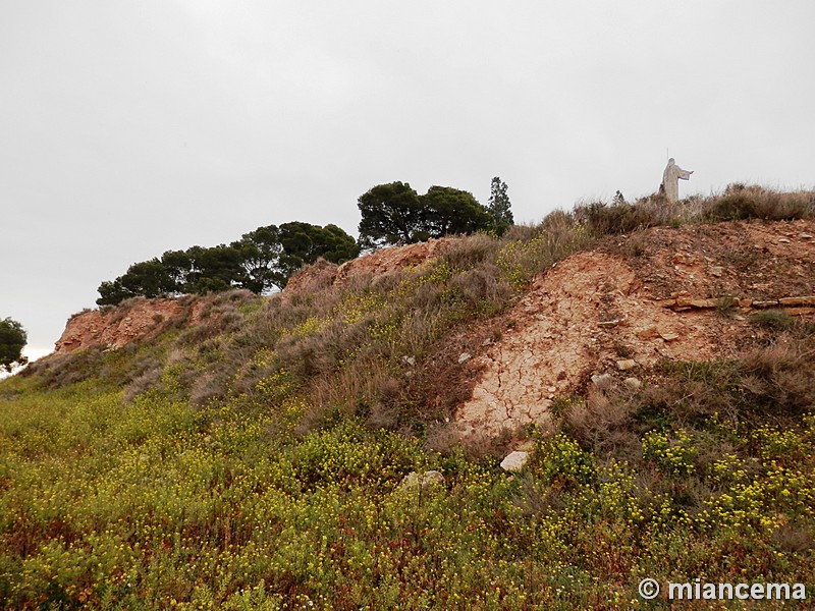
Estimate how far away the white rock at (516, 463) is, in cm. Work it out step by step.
Endpoints: (501, 462), (527, 462)
Physical size ≈ 32.6 cm
Apparent size = 527 − 501 = 26 px
Focal length ≈ 380 px
Distance = focal length × physical size ÷ apparent size = 380 × 32.6 ÷ 26 = 476.5 cm
